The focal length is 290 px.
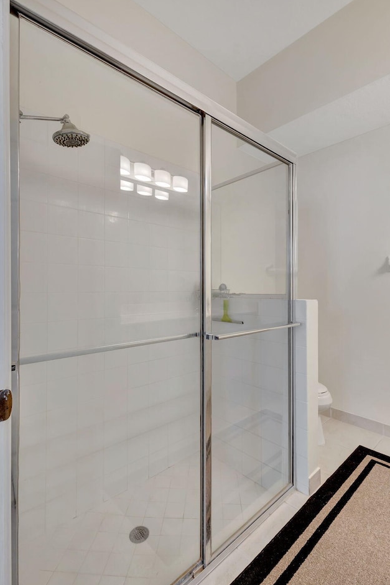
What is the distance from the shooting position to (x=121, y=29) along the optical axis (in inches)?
67.3

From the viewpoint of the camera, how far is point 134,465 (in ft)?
4.40

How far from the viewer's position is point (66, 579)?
1.02m

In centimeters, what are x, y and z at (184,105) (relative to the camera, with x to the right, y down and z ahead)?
(-4, -72, 113)

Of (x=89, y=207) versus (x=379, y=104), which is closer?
(x=89, y=207)

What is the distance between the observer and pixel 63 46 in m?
0.85

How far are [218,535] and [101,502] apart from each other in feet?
1.64

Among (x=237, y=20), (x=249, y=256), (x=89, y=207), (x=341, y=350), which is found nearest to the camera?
(x=89, y=207)

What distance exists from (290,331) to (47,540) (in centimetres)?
137

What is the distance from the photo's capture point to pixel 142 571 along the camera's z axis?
108cm

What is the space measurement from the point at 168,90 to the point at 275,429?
1631mm

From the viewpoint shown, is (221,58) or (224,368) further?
(221,58)

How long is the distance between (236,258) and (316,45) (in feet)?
5.65

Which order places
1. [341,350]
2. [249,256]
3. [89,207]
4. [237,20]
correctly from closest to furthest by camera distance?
1. [89,207]
2. [249,256]
3. [237,20]
4. [341,350]

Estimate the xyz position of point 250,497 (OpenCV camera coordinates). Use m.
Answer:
(0.27, 0.98, 1.41)

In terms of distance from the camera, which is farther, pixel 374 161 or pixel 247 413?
pixel 374 161

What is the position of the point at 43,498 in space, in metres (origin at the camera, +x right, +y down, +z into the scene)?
(-0.55, 0.75, 1.07)

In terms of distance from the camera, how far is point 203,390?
1.20 meters

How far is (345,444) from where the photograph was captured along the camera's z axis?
2.06m

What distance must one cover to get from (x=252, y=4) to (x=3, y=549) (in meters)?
2.69

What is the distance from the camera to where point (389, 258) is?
6.95 ft

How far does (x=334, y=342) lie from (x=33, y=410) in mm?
2237

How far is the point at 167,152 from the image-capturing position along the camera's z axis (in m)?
1.29
